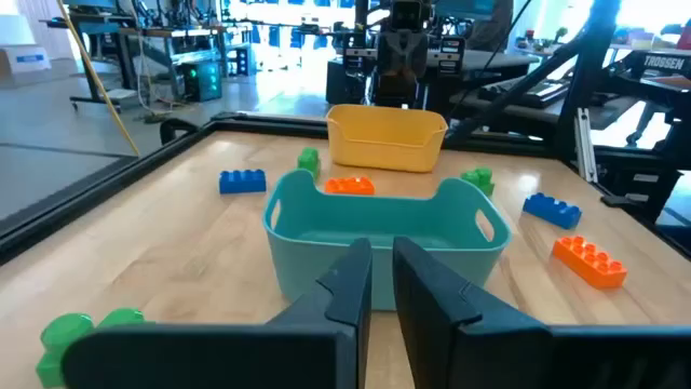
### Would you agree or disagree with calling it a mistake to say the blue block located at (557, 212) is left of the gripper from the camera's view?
agree

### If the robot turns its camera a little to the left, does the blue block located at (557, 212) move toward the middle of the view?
no

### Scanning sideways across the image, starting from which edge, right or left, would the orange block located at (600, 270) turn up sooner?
right

